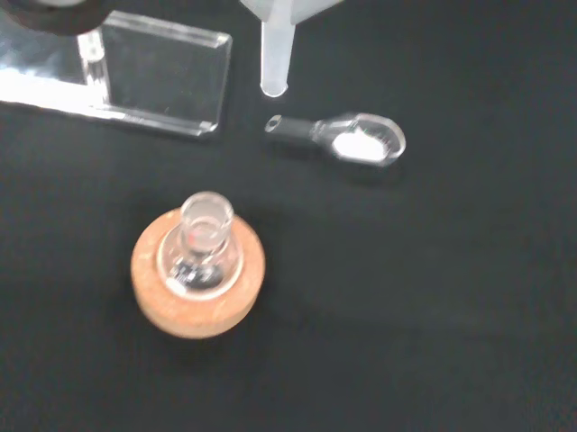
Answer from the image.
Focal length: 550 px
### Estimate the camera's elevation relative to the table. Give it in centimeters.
34.1

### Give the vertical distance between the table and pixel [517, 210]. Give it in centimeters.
0.0

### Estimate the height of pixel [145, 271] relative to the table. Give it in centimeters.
2.9

